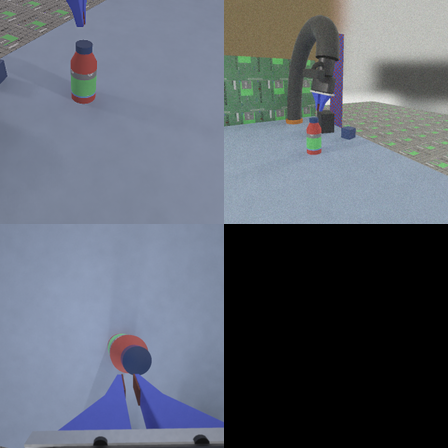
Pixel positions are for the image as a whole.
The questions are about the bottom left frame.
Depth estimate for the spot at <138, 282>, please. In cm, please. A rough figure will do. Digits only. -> 25
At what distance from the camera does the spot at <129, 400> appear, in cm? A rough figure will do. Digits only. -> 25
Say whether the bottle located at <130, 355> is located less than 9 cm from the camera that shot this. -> no
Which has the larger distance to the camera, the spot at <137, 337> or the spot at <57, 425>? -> spot at <57, 425>
